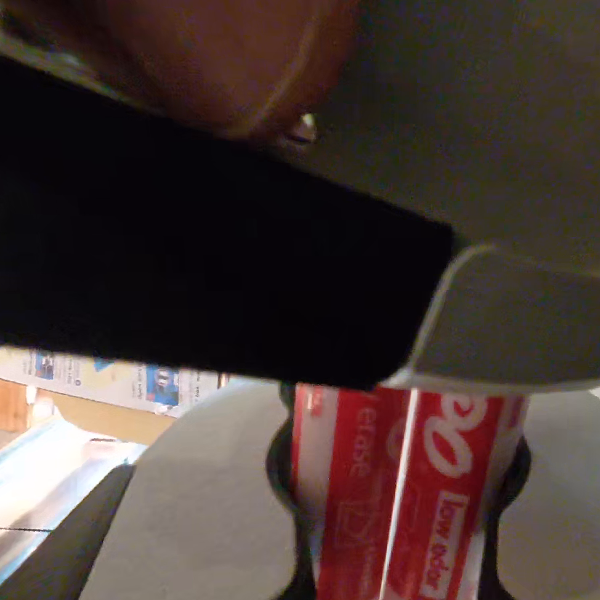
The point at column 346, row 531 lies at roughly 89 mm from the camera.
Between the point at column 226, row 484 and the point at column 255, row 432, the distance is 13 mm.
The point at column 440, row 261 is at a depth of 49 mm.
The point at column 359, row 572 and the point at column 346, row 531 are 9 mm apart.
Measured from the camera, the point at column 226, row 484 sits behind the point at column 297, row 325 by 40 mm.
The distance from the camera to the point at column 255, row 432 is 100 mm.
